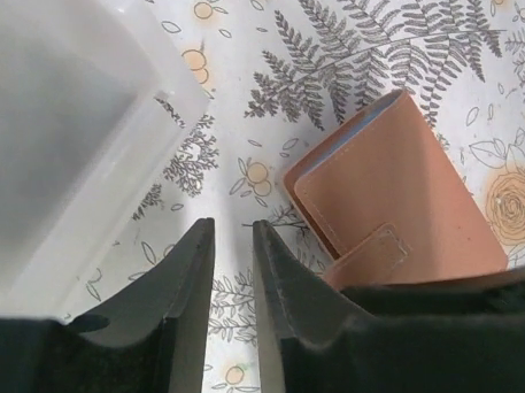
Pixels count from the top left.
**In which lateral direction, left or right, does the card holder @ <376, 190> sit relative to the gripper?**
right

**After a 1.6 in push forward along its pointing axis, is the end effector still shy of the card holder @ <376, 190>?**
Yes

